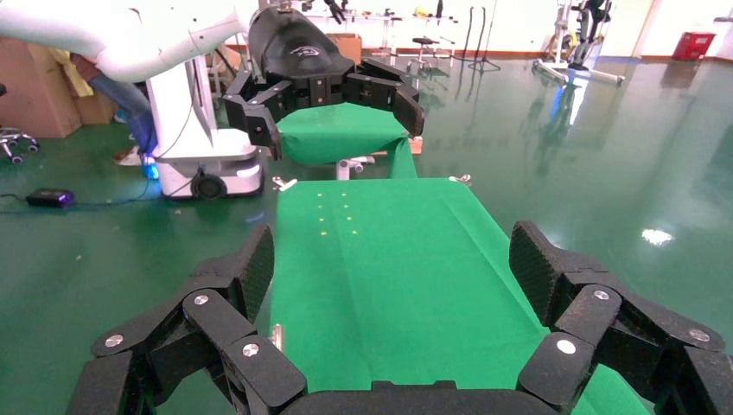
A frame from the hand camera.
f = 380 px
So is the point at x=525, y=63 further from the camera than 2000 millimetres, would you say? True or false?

true

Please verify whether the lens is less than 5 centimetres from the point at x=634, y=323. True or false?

false

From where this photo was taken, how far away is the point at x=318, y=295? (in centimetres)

around 74.0 centimetres

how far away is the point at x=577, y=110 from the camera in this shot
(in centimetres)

around 320.9 centimetres

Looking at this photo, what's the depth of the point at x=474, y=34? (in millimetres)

around 4556 millimetres

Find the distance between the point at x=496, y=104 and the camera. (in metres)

around 3.343 metres

